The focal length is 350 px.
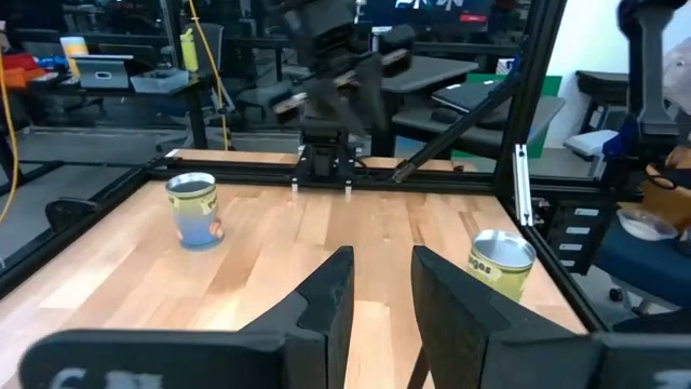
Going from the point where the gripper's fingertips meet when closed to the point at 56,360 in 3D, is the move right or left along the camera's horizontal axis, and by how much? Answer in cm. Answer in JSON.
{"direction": "left", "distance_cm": 4.1}

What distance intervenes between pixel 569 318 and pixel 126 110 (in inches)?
161.97

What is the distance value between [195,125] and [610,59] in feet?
11.356

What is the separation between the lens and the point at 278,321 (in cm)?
6.1

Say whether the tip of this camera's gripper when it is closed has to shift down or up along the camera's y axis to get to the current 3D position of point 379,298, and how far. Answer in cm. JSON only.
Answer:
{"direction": "down", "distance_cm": 11.0}

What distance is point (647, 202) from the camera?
115.1cm

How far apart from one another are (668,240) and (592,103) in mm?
2608

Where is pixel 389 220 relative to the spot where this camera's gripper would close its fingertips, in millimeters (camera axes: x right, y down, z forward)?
(61, 21, 505)

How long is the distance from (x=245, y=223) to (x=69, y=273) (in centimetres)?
24.6

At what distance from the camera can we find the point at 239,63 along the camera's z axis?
135.15 inches

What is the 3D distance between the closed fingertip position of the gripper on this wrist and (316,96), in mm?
309

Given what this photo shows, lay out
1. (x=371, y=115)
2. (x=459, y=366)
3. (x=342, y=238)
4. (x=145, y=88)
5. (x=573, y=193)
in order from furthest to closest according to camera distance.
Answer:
(x=145, y=88), (x=573, y=193), (x=342, y=238), (x=371, y=115), (x=459, y=366)

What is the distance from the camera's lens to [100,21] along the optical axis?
10.862ft

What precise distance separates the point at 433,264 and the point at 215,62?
277.9 cm

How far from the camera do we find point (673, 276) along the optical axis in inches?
38.41

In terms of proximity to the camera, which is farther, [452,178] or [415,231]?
[452,178]

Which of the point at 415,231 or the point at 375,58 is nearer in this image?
the point at 375,58

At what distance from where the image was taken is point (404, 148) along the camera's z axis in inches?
39.04

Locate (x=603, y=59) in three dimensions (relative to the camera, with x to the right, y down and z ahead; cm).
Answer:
(223.5, -121.5, 303.9)

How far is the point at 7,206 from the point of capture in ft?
7.055

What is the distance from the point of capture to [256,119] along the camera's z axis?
355.0cm

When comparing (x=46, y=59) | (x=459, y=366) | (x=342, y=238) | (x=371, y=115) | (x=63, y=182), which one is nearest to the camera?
(x=459, y=366)

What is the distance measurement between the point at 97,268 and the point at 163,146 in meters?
3.063

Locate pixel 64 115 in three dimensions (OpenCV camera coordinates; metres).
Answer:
(-2.897, -0.845, 3.516)

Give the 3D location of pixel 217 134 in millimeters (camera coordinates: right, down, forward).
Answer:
(-1122, -543, 2978)

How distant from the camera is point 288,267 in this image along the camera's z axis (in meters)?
0.497

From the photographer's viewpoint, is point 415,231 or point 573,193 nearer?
point 415,231
